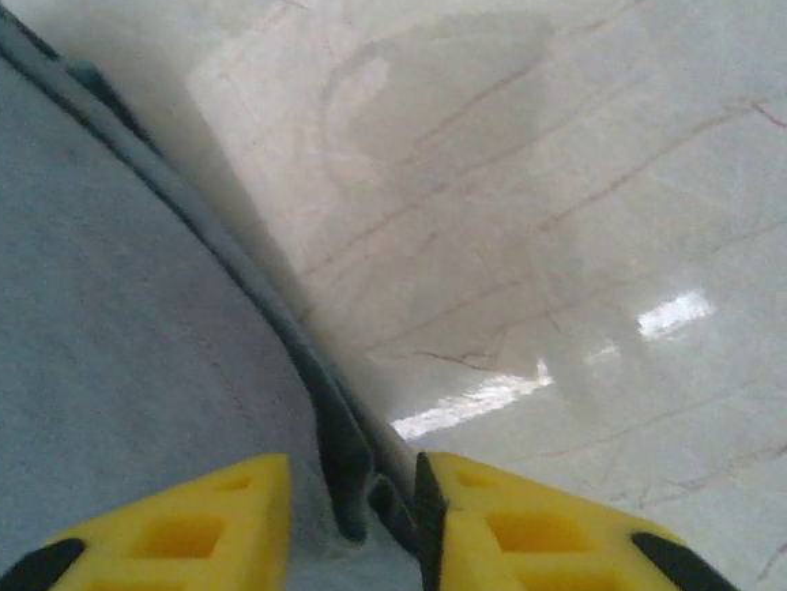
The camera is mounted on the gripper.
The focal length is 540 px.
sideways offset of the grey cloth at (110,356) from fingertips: Left: 53 millimeters.
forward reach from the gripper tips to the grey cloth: 29 millimeters.
